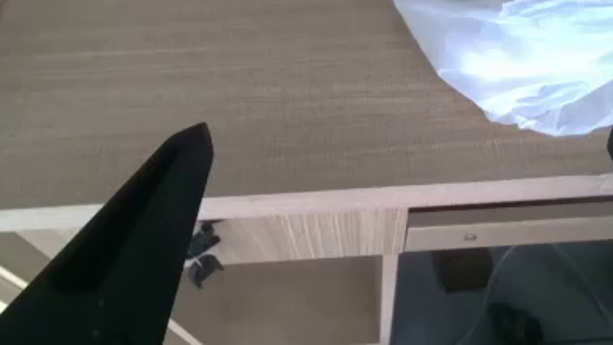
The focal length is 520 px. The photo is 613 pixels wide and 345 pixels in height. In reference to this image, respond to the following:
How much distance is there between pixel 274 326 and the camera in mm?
812

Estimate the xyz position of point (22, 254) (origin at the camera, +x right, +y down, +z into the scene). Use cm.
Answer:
(-21.1, 6.1, 41.6)

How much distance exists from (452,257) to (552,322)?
200 millimetres

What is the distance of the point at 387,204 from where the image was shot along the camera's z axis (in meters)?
0.311

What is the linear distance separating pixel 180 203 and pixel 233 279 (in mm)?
767

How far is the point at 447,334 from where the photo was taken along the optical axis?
2.873 feet

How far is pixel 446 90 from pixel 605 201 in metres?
0.165

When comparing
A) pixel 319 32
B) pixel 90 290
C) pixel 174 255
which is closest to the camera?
pixel 90 290

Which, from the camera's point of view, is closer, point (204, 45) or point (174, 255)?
point (174, 255)

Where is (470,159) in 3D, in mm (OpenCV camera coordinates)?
(97, -8, 307)

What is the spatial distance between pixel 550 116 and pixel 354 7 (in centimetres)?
16.7

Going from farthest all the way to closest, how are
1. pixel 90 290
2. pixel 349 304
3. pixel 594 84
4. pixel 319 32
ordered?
pixel 349 304, pixel 319 32, pixel 594 84, pixel 90 290

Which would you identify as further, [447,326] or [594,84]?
[447,326]

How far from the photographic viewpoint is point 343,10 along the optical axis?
382 millimetres

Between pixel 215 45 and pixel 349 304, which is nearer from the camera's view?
pixel 215 45

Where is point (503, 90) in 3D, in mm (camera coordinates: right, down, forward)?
(111, -46, 288)

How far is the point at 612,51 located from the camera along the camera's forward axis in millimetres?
268

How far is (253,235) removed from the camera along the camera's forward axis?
0.378 metres

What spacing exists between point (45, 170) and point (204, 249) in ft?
0.347

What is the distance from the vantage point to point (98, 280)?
3.38 inches

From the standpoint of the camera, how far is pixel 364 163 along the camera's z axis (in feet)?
1.019

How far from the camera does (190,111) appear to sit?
1.123 feet

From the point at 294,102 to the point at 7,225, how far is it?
185mm
